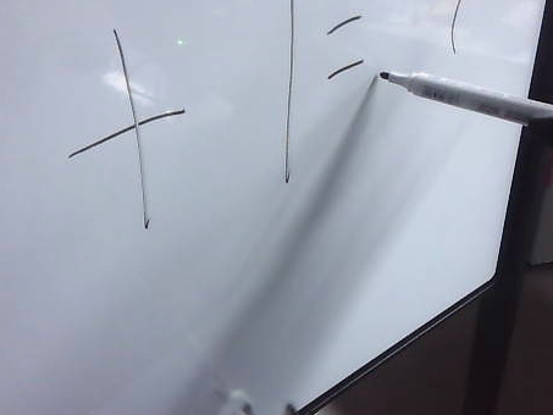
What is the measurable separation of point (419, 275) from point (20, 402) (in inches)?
13.33

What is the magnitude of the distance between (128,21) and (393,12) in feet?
0.583

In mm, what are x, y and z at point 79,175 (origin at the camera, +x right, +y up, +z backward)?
(-95, 16, -279)

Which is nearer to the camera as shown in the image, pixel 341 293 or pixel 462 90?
pixel 462 90

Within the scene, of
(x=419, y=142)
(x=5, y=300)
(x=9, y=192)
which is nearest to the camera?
(x=9, y=192)

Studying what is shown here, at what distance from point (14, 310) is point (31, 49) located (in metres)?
0.130

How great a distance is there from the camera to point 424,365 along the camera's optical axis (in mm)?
1340

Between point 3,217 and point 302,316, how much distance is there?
0.232 metres

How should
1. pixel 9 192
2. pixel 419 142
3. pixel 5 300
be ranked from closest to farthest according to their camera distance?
1. pixel 9 192
2. pixel 5 300
3. pixel 419 142

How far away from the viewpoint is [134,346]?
344 millimetres

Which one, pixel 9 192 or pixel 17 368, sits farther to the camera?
pixel 17 368

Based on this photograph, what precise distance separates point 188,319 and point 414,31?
24.5 cm

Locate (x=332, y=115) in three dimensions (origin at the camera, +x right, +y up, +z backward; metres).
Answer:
(0.037, 0.061, -0.362)

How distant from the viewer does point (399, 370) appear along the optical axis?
1339 mm

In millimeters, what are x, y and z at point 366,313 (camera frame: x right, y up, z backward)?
(79, -93, -482)

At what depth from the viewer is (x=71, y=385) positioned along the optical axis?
0.329 m

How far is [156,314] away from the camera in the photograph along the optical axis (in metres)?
0.344

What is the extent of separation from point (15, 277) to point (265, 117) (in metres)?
0.156

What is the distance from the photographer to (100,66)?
0.263 m

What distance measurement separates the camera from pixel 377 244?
0.452 meters

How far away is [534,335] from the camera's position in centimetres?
134.9

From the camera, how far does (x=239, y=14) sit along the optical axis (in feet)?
0.963

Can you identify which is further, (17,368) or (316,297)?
(316,297)
